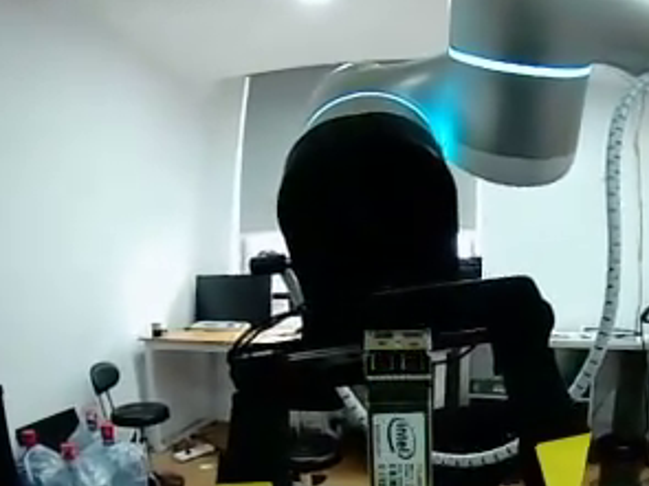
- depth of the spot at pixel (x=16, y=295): 1822 millimetres.
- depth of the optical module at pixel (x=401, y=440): 98 millimetres.
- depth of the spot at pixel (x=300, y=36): 2755 millimetres.
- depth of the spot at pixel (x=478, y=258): 2532 millimetres.
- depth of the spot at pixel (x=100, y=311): 2363 millimetres.
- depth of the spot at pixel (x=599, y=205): 2531 millimetres.
